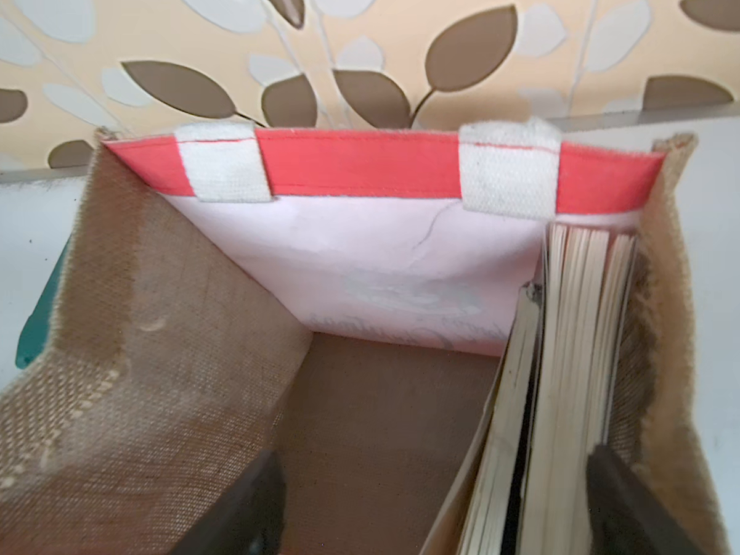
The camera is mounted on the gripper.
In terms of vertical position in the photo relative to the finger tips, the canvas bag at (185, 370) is further up.
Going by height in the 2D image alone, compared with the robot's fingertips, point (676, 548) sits lower.
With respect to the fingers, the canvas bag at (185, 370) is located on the left.
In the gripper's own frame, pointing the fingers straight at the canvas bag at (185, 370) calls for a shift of 12 centimetres to the left and 6 centimetres down.
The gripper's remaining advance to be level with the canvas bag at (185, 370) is 10 centimetres.
